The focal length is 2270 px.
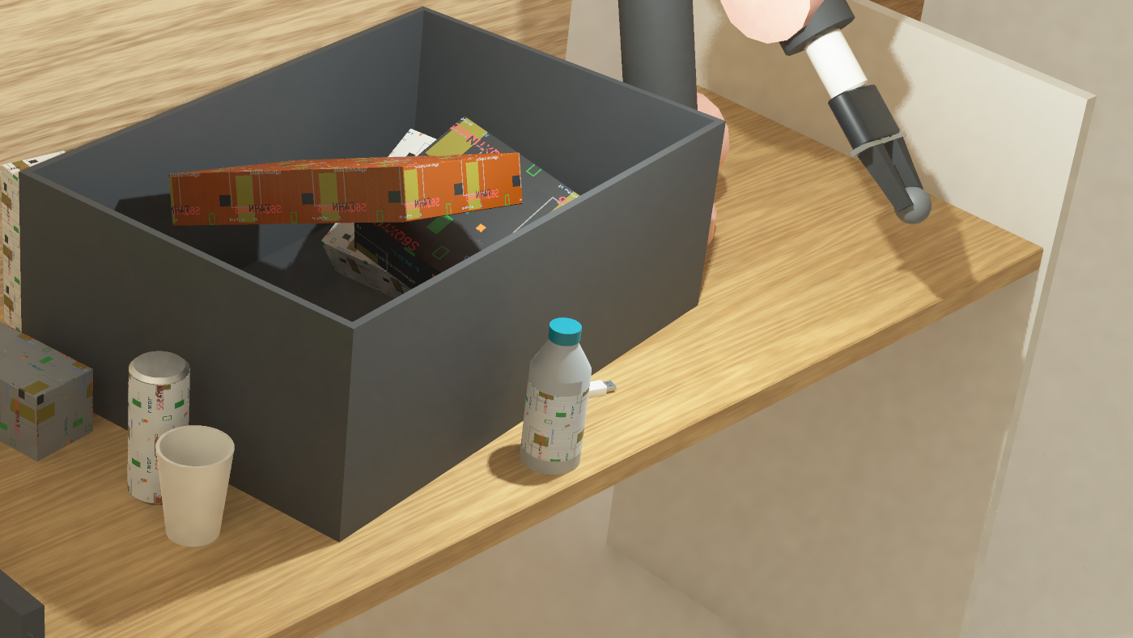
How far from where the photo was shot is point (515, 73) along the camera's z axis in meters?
2.48

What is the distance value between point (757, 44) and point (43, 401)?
117.4 cm

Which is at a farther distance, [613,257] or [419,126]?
[419,126]

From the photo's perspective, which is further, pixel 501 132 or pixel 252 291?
pixel 501 132

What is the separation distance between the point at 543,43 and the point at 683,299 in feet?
2.59

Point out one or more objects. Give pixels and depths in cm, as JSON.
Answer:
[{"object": "box", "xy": [346, 189], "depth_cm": 207.7}, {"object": "bottle", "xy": [556, 401], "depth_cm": 210.4}]

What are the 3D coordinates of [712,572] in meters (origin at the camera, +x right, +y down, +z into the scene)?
(0.208, 0.360, 3.233)

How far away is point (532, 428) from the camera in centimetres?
212.8

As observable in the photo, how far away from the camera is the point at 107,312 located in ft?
6.85

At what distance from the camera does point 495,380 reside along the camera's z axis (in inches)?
84.44

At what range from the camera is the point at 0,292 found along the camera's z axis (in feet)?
8.48

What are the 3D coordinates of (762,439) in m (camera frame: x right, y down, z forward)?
(0.266, 0.163, 3.084)

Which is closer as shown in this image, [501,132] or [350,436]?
[350,436]

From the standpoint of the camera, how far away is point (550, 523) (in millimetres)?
3409

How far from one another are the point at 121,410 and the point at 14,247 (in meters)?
0.22

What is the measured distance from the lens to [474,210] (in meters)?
2.14

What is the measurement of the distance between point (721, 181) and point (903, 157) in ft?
1.15

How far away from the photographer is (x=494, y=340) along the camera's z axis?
2113 millimetres
